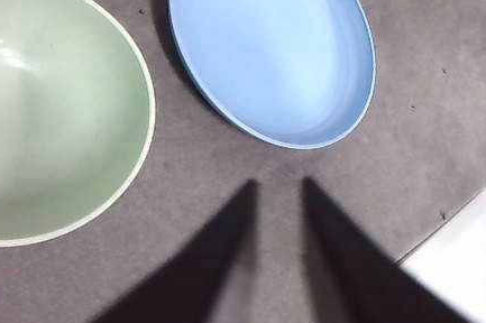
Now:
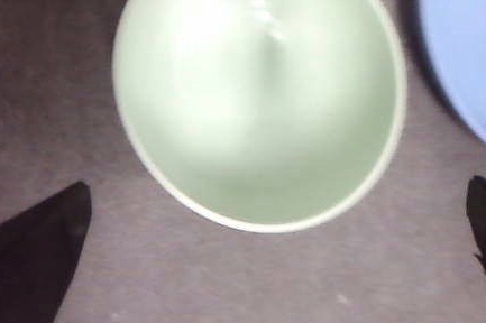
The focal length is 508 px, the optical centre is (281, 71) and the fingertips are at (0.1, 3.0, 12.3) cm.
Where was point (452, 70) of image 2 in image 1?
[214, 78]
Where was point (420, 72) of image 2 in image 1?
[187, 85]
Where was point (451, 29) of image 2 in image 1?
[207, 45]
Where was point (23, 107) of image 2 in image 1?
out of view
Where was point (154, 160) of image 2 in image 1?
out of view
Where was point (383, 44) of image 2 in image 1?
[133, 61]
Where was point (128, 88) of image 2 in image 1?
out of view
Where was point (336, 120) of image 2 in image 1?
[103, 138]
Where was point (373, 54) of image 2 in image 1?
[127, 74]
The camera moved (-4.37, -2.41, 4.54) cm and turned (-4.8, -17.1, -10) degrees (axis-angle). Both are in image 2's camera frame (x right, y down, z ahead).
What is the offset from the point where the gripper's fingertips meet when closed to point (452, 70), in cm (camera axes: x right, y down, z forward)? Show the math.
Match in image 1: (214, 78)
Lens distortion: small
With the camera's turn undone = (214, 78) rotated by (4.8, 17.1, 10) degrees = (370, 37)
Disparity in x = 370 - 452 = -82 px
Pixels from centre = 370 - 281 = 89 px
Depth = (focal length * move right - pixels from centre * move ahead) / disparity = (508 * (-4.37) - 89 * 4.54) / (-82) = (-2219.96 - 404.06) / (-82) = -2624.02 / (-82) = 32.0 cm
Right of the camera = (x - centre x) * depth / focal length = (452 - 281) * 32.0 / 508 = 10.8 cm
Down from the camera = (y - centre y) * depth / focal length = (70 - 71) * 32.0 / 508 = -0.1 cm
From the fingertips = (right, down, depth) - fingertips = (10.8, -0.1, 32.0) - (0.1, 3.0, 12.3) = (10.7, -3.1, 19.7) cm
Would the fingertips close on that exact spot? no
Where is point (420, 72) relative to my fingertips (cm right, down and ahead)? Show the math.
Match in image 1: (187, 85)
Lens distortion: small
With the camera's turn undone = (187, 85) rotated by (4.8, 17.1, 10) degrees = (342, 39)
Disparity in x = 342 - 420 = -78 px
Pixels from centre = 342 - 281 = 61 px
Depth = (focal length * move right - pixels from centre * move ahead) / disparity = (508 * (-4.37) - 61 * 4.54) / (-78) = (-2219.96 - 276.94) / (-78) = -2496.9 / (-78) = 32.0 cm
Right of the camera = (x - centre x) * depth / focal length = (420 - 281) * 32.0 / 508 = 8.8 cm
Down from the camera = (y - centre y) * depth / focal length = (72 - 71) * 32.0 / 508 = 0.1 cm
From the fingertips = (right, down, depth) - fingertips = (8.8, 0.1, 32.0) - (0.1, 3.0, 12.3) = (8.7, -2.9, 19.7) cm
Would the fingertips close on that exact spot? no
